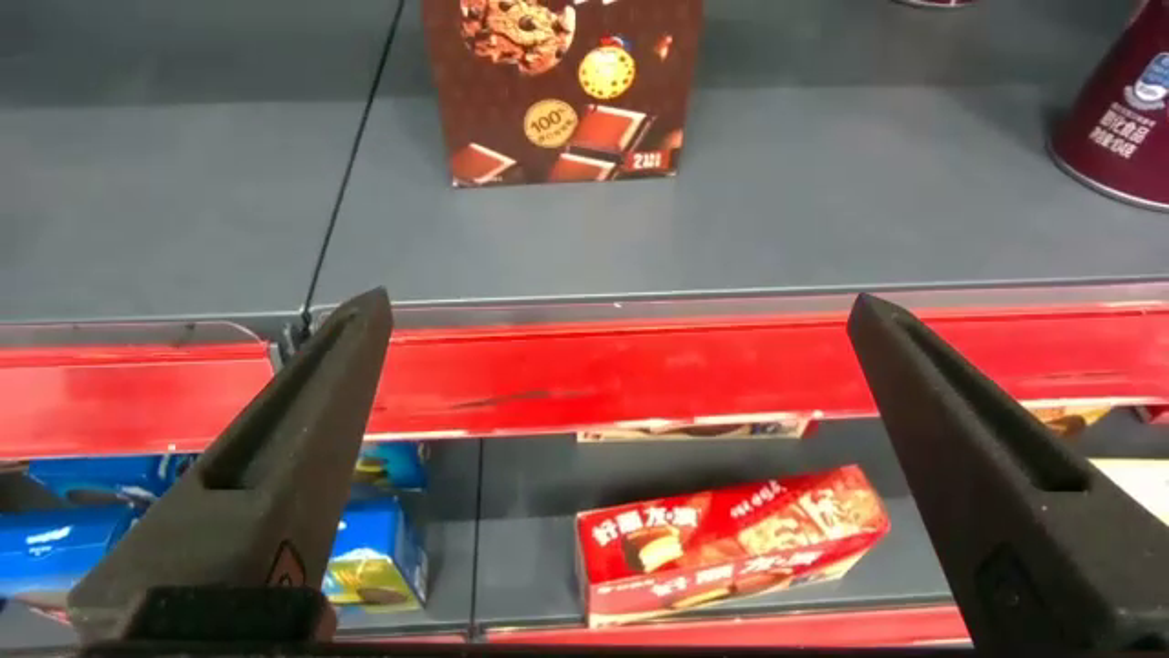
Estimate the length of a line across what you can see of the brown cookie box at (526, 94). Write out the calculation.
Actual size ≈ 8.7 cm
Opposite edges: (439, 94), (689, 94)
Size in pixels = 689 - 439 = 250 px
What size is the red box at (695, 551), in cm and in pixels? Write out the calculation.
Actual size ≈ 23.0 cm
Opposite edges: (581, 571), (887, 518)
Size in pixels = √((887 - 581)² + (571 - 518)²) = 311 px
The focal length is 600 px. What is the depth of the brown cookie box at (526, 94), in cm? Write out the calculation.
Distance = focal length × actual size / size in pixels = 600 × 8.7 / 250 = 20.9 cm
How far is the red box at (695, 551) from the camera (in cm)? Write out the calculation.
Distance = focal length × actual size / size in pixels = 600 × 23.0 / 311 = 44.4 cm
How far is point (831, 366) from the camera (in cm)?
20.1
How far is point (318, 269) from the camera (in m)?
0.208
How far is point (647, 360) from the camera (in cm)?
19.6
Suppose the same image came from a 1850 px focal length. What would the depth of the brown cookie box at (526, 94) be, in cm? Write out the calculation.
Distance = focal length × actual size / size in pixels = 1850 × 8.7 / 250 = 64.4 cm
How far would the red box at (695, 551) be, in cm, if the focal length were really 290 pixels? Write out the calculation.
Distance = focal length × actual size / size in pixels = 290 × 23.0 / 311 = 21.4 cm
